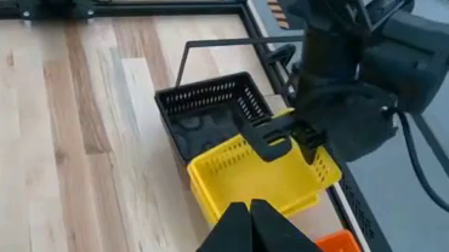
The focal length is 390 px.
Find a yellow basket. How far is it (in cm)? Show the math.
Position in the image: (232, 176)
Opposite edges: (191, 184), (336, 166)
Apparent size = √((336 - 191)² + (184 - 166)²) = 146 px
Actual size ≈ 19.0 cm
Distance from the camera = focal length × actual size / apparent size = 390 × 19.0 / 146 = 50.8 cm
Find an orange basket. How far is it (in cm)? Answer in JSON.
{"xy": [337, 245], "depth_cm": 51.0}
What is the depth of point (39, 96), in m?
0.62
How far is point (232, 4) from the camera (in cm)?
82.7
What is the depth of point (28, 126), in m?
0.59
